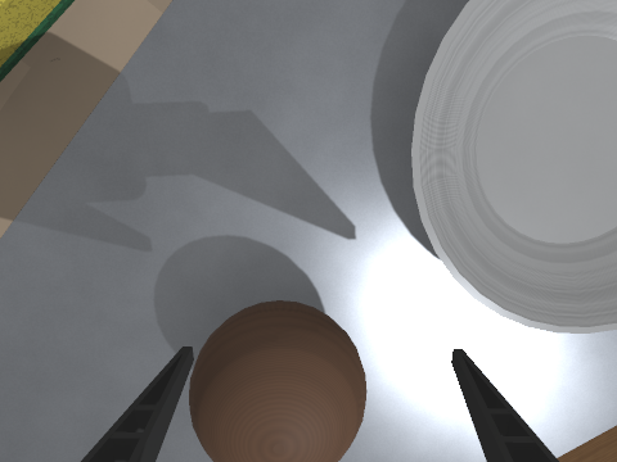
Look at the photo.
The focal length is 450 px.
which one is more distant the spot at pixel (543, 435) or the plate at (580, 157)
Use a full sentence. Checking the spot at pixel (543, 435) against the plate at (580, 157), the farther from the camera turns out to be the spot at pixel (543, 435).
which one is more distant the ball at (278, 386) or the spot at pixel (220, 289)
Use a full sentence. Checking the ball at (278, 386) against the spot at pixel (220, 289), the farther from the camera turns out to be the spot at pixel (220, 289).
which one is more distant the spot at pixel (606, 439) or the spot at pixel (126, 53)
Use a full sentence. Checking the spot at pixel (606, 439) against the spot at pixel (126, 53), the farther from the camera turns out to be the spot at pixel (606, 439).
which one is more distant the spot at pixel (253, 31) or the spot at pixel (450, 306)
Use a full sentence. Checking the spot at pixel (253, 31) against the spot at pixel (450, 306), the farther from the camera turns out to be the spot at pixel (450, 306).
